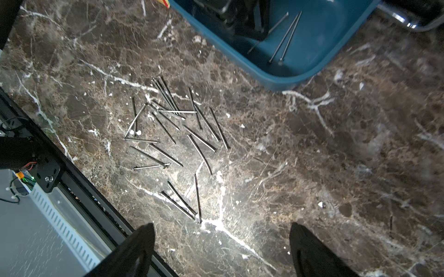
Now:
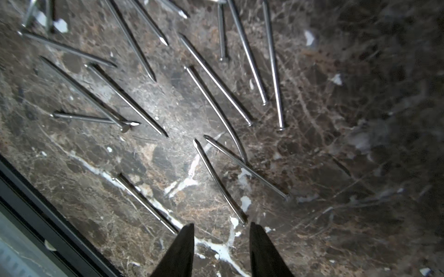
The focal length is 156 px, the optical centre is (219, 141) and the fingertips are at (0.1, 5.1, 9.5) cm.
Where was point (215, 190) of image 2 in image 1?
[207, 187]
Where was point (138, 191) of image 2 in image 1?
[171, 198]
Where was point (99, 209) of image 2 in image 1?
[151, 216]
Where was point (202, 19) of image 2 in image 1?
[190, 118]
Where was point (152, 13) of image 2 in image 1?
[172, 120]
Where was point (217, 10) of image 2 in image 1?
[194, 114]
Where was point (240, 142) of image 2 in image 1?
[213, 160]
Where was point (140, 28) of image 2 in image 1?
[168, 126]
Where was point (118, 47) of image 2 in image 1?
[160, 135]
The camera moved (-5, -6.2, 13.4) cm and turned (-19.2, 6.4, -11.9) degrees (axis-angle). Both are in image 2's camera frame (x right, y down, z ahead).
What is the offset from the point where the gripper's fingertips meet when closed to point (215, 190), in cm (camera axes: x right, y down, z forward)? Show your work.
Same point in image 1: (207, 187)
Lens distortion: small
Without the rotation = (207, 187) rotated by (19.2, -6.4, 11.9) degrees = (186, 129)
Parallax in y = 129 - 190 = -61 px
Pixels from centre = 129 - 141 = -12 px
Depth = (focal length * move down - pixels from centre * move ahead) / parallax = (156 * (-6.2) - (-12) * 13.4) / (-61) = (-967.2 - (-160.8)) / (-61) = -806.4 / (-61) = 13.2 cm
Right of the camera ~ -0.4 cm
Down from the camera ~ 3.9 cm
From the fingertips = (right, down, depth) - fingertips = (-0.4, 3.9, 13.2) - (0.1, 5.1, 9.5) = (-0.5, -1.2, 3.7) cm
If I closed now, would that point be between the fingertips? no
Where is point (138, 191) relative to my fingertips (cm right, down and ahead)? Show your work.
Same point in image 1: (171, 198)
Lens distortion: small
Without the rotation = (171, 198) rotated by (19.2, -6.4, 11.9) degrees = (149, 132)
Parallax in y = 132 - 191 = -59 px
Pixels from centre = 132 - 141 = -9 px
Depth = (focal length * move down - pixels from centre * move ahead) / parallax = (156 * (-6.2) - (-9) * 13.4) / (-59) = (-967.2 - (-120.6)) / (-59) = -846.6 / (-59) = 14.3 cm
Right of the camera ~ -7.5 cm
Down from the camera ~ 4.3 cm
From the fingertips = (right, down, depth) - fingertips = (-7.5, 4.3, 14.3) - (0.1, 5.1, 9.5) = (-7.6, -0.8, 4.8) cm
If I closed now, would that point be between the fingertips? no
